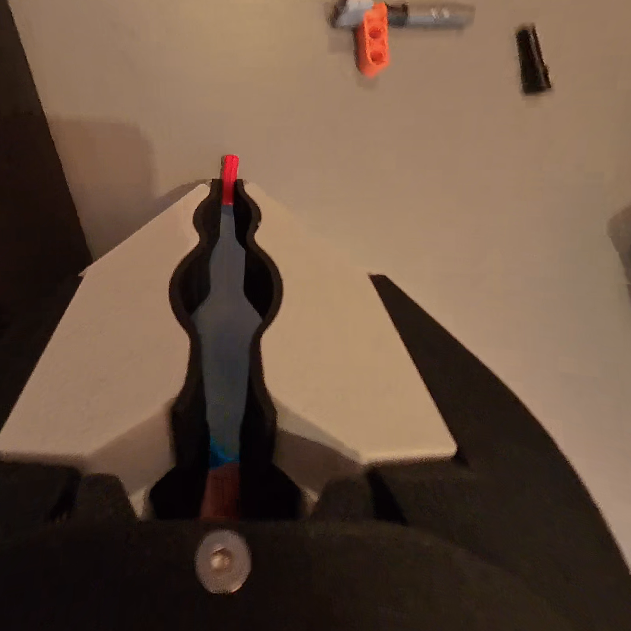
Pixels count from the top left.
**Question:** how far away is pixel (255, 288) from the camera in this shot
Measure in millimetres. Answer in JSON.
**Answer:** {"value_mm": 106}

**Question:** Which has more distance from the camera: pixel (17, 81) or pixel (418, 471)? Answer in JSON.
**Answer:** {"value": "pixel (17, 81)"}

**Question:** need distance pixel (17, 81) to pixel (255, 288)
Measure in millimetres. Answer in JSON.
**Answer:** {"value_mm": 95}

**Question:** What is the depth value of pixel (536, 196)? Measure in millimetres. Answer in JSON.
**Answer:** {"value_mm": 177}

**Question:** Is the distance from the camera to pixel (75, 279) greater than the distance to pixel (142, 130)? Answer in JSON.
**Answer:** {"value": false}

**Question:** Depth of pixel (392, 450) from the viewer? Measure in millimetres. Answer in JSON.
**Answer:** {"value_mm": 71}

